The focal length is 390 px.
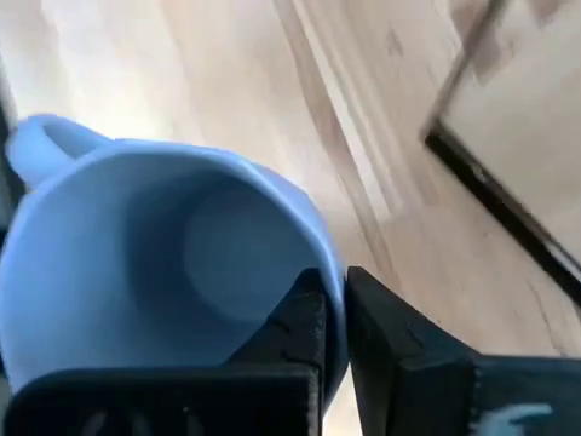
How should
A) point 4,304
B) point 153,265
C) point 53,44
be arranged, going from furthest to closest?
1. point 53,44
2. point 153,265
3. point 4,304

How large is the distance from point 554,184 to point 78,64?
12.28 inches

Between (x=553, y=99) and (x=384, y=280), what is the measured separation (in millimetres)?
130

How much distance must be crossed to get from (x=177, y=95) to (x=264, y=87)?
0.201ft

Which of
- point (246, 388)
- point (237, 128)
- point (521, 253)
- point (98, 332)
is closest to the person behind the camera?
point (246, 388)

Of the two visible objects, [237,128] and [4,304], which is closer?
[4,304]

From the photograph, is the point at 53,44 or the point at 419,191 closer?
the point at 419,191

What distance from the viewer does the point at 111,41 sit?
0.280 meters

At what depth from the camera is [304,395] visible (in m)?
0.035

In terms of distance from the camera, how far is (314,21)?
0.838ft

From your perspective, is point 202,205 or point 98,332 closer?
point 98,332

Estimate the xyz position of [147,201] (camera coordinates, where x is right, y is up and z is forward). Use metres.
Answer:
(-0.047, 0.005, 0.129)

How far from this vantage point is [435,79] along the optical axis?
9.46 inches

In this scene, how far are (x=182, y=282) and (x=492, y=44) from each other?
0.225 metres

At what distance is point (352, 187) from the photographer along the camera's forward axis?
0.808ft

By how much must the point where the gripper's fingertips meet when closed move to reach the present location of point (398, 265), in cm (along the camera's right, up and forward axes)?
(5.5, -1.0, 13.1)

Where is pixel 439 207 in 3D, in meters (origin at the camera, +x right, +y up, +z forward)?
(0.091, 0.006, 0.237)

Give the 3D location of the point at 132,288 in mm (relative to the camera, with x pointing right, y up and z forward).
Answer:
(-55, -25, 136)

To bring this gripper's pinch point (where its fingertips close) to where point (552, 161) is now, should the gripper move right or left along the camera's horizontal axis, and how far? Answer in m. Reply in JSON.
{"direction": "right", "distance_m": 0.114}

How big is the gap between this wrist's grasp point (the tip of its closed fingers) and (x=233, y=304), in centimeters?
6.1

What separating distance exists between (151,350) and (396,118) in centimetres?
19.2

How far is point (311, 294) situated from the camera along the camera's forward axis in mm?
85

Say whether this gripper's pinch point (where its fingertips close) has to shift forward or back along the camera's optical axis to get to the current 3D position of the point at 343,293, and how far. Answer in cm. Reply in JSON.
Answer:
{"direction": "back", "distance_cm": 1.9}

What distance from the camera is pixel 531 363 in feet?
0.118

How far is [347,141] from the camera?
24.8 cm

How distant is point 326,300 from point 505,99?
16.2 centimetres

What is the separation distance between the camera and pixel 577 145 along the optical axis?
0.184 m
